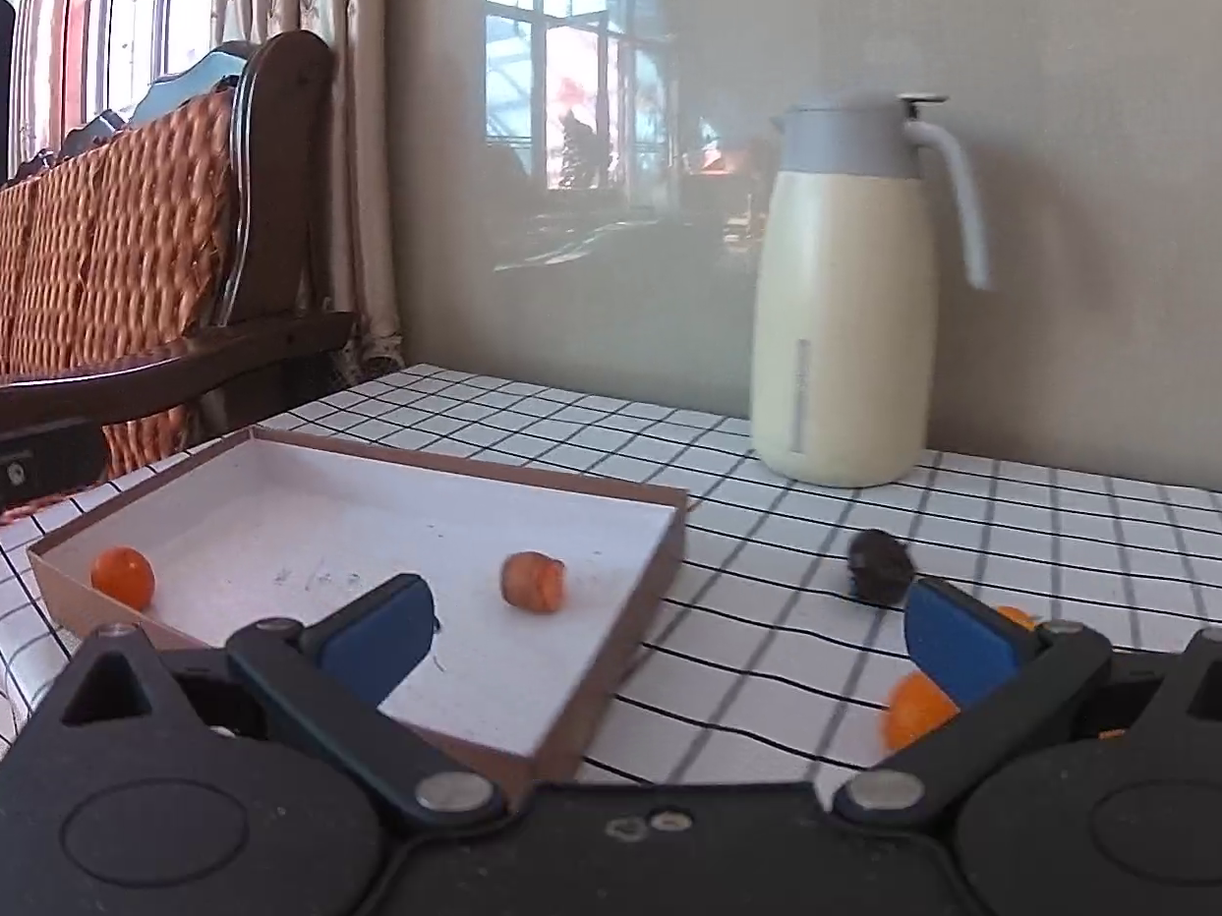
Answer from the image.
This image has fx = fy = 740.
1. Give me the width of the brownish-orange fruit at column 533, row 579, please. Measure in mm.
Approx. 33 mm.
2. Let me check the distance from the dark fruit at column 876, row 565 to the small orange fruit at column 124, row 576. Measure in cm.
Approx. 40.7 cm.
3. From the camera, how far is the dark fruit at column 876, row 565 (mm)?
Approx. 363 mm.
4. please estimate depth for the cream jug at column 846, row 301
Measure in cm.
Approx. 47.2 cm.
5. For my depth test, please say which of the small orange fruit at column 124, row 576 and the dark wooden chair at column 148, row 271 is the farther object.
The dark wooden chair.
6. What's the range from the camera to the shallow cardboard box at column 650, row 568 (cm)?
Approx. 33.4 cm.
